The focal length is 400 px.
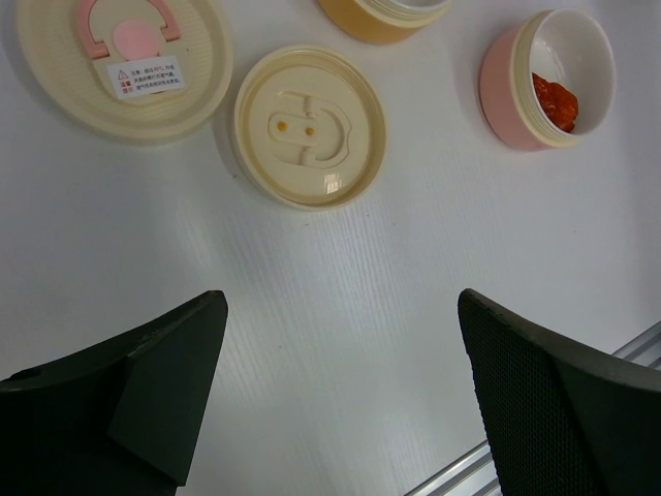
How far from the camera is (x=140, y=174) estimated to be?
254 mm

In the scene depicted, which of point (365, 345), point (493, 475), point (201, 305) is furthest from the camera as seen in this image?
point (493, 475)

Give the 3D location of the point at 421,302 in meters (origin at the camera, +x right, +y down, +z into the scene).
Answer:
(0.074, 0.046, 0.347)

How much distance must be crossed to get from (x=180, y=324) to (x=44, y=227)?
182mm

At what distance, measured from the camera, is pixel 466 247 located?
364mm

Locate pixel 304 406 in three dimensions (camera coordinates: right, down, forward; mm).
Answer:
(-24, 120, 305)

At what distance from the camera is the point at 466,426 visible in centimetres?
37.4

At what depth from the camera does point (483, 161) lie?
1.211 ft

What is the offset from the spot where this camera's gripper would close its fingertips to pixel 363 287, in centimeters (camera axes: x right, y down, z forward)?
(2.1, 1.2, 17.3)

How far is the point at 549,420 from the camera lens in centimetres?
8.3

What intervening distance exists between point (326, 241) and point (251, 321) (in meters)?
0.081

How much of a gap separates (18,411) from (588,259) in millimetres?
497

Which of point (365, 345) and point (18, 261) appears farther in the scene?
point (365, 345)

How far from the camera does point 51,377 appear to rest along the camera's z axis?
0.232 ft

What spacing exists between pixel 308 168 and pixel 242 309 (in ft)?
0.364

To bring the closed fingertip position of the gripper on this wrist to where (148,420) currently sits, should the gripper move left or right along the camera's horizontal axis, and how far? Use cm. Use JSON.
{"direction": "left", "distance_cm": 4.4}

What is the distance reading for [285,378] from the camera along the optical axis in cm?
29.9

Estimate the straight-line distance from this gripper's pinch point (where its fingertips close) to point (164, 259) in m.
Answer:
0.159

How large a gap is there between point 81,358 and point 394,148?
0.285 metres

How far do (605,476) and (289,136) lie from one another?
26.2 cm

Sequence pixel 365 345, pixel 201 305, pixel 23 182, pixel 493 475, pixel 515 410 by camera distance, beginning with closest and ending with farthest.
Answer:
1. pixel 515 410
2. pixel 201 305
3. pixel 23 182
4. pixel 365 345
5. pixel 493 475

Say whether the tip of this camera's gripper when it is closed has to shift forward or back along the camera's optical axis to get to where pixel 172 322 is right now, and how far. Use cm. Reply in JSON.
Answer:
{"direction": "back", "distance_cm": 4.0}

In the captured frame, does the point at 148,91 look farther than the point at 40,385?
Yes

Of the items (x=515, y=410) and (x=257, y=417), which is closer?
(x=515, y=410)

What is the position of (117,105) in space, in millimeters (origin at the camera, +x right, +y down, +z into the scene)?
(-129, -84, 236)

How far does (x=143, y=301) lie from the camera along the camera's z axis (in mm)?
257

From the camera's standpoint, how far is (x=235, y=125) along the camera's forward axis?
0.858ft
